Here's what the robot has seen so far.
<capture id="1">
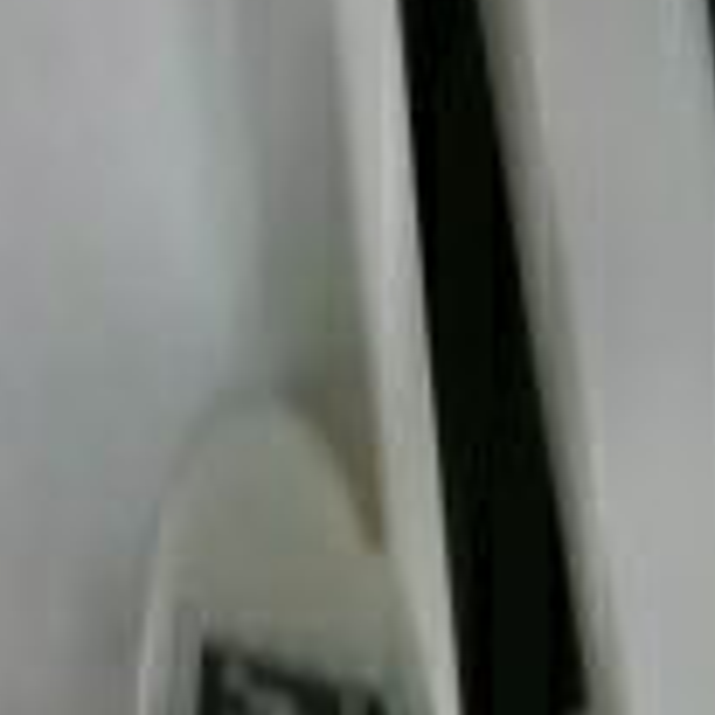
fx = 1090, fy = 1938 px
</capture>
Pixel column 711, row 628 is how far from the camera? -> 0.151 meters
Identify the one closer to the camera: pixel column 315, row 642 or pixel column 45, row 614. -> Pixel column 315, row 642
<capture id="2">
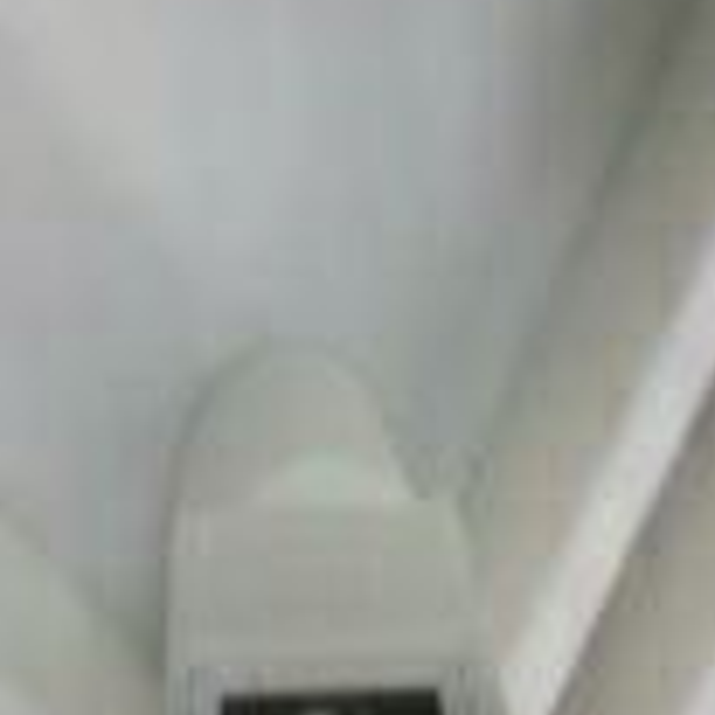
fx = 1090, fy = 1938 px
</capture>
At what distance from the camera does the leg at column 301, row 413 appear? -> 0.141 meters
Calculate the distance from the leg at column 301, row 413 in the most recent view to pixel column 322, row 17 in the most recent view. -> 0.029 meters
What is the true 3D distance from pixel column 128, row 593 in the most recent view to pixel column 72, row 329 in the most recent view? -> 0.023 meters
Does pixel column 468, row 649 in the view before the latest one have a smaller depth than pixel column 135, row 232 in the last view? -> No
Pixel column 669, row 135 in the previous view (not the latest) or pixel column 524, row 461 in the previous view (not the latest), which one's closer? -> Pixel column 669, row 135 in the previous view (not the latest)
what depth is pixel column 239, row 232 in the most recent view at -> 0.145 meters
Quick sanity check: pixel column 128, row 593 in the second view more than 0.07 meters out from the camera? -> Yes
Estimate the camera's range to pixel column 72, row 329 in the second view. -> 0.143 meters
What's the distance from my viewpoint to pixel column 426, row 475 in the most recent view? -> 0.157 meters
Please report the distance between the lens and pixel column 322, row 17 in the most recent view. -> 0.143 meters
